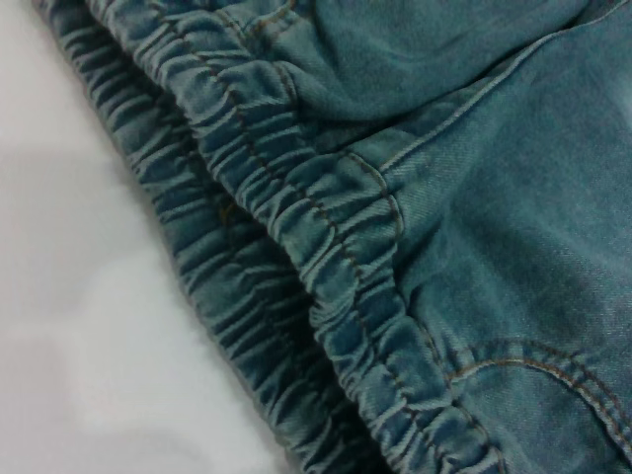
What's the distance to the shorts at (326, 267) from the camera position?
Maybe 18.8 centimetres.
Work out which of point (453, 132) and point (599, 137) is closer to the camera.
Point (453, 132) is nearer the lens.
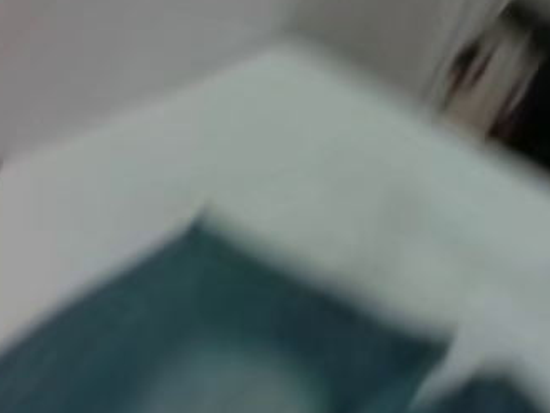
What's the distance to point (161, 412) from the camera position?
Maybe 48.0 centimetres.
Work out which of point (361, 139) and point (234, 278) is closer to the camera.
Point (234, 278) is nearer the lens.
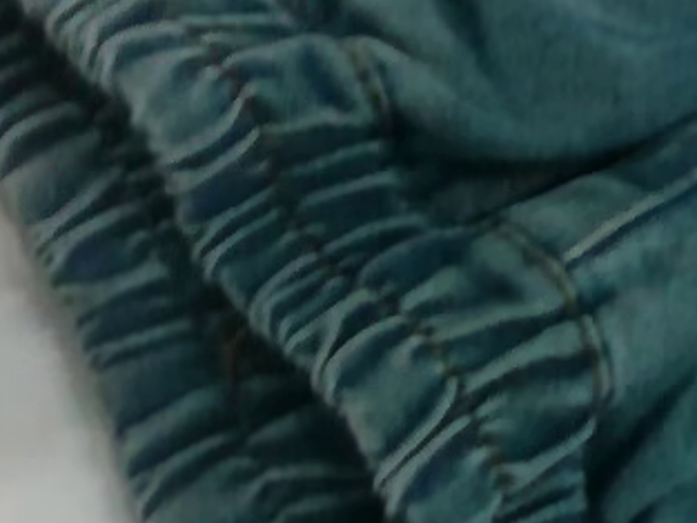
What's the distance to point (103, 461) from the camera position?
Maybe 20.1 centimetres.
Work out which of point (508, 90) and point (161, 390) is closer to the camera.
Point (161, 390) is nearer the lens.
